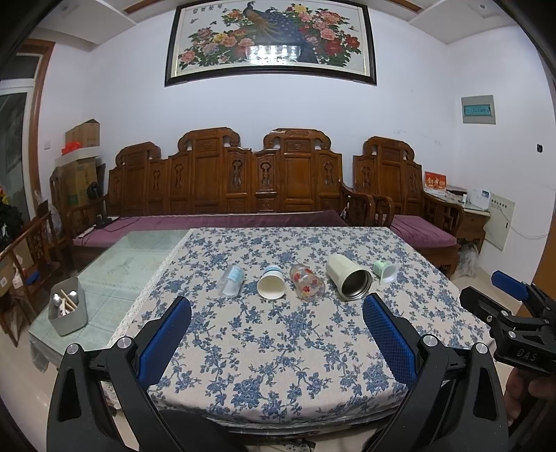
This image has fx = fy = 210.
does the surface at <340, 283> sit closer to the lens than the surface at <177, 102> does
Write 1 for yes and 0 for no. 1
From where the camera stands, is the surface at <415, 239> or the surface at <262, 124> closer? The surface at <415, 239> and the surface at <262, 124> differ in depth, and the closer of them is the surface at <415, 239>.
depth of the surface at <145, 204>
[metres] From the viewpoint of this photo, the surface at <145, 204> is 1.59 m away.
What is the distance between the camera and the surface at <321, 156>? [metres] The surface at <321, 156> lies at roughly 1.57 m from the camera.
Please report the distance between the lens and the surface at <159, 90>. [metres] From the viewpoint of this photo, the surface at <159, 90> is 1.34 m away.
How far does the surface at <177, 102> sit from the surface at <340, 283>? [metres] distance from the surface at <340, 283> to the surface at <177, 102> is roughly 1.85 m
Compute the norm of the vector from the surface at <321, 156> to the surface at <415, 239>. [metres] The actual distance between the surface at <321, 156> and the surface at <415, 239> is close to 0.94 m.
